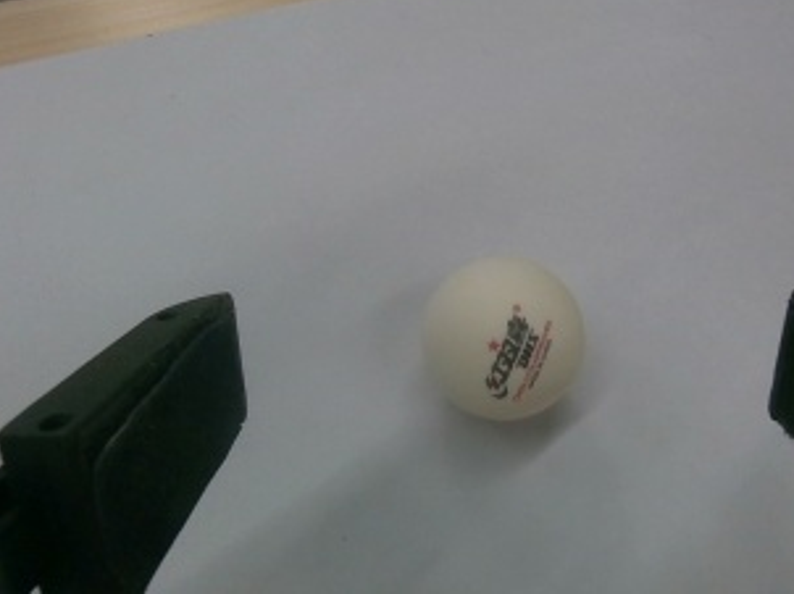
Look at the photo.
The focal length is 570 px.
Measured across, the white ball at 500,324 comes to 3.6 cm.
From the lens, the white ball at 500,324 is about 12.4 cm away.
